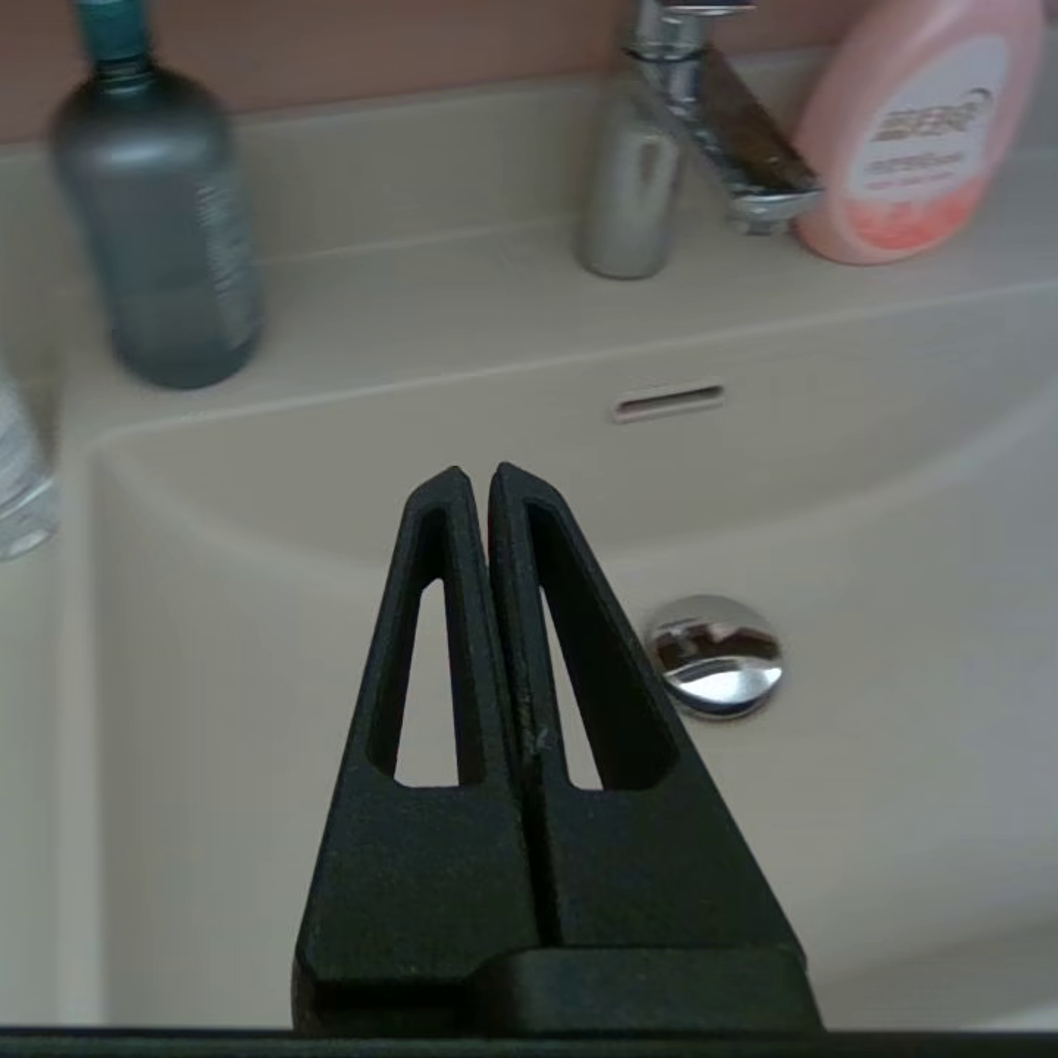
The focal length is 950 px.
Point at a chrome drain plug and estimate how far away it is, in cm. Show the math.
Location: (710, 634)
Edge pixels: (686, 598), (751, 714)
Span in the image = √((751 - 686)² + (714 - 598)²) = 133 px
Real span ≈ 6.8 cm
Distance from the camera = focal length · real span / span in the image = 950 · 6.8 / 133 = 48.6 cm
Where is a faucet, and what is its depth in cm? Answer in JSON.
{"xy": [678, 97], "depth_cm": 41.7}
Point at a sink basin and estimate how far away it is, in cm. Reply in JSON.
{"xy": [998, 482], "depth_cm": 52.2}
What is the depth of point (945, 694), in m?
0.464
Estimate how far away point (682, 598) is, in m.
0.506
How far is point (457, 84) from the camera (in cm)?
47.8
